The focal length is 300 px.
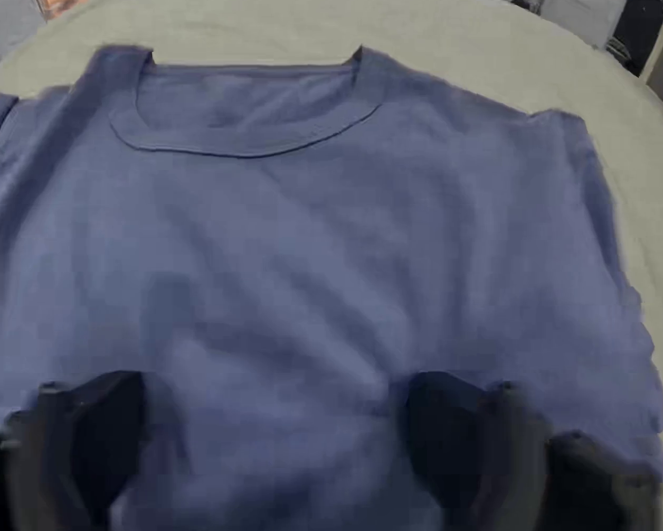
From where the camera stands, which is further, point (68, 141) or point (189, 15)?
point (189, 15)

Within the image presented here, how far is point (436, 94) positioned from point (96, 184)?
0.256 m

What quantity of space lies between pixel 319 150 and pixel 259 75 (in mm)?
61

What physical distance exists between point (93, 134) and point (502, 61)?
38.2cm

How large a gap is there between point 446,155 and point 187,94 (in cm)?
17.9

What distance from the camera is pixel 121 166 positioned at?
0.514 feet

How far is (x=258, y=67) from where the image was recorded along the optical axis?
16.1 cm

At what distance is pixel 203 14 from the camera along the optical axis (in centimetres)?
22.1

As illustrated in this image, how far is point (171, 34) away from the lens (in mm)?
195

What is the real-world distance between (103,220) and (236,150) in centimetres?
9.6

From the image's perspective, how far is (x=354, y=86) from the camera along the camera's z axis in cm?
18.4

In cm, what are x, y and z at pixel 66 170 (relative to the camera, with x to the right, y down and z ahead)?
(-18.7, -6.6, 14.9)

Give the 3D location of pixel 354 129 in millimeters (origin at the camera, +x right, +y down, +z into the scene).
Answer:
(17, -88, 183)

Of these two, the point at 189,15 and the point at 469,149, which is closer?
the point at 469,149

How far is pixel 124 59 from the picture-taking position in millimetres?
166

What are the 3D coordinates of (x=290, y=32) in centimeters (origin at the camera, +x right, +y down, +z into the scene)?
(-2.6, -19.5, 20.0)

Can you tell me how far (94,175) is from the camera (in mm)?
152

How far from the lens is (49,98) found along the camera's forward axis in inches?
5.20

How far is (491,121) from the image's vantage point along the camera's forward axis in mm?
202
